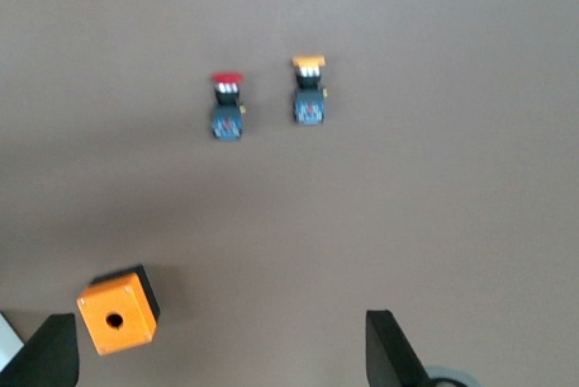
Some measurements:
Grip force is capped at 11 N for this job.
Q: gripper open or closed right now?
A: Open
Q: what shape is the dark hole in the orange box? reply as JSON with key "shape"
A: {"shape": "round"}
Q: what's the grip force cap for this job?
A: 11 N
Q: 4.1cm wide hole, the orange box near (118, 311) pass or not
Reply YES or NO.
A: NO.
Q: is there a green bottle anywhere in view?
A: No
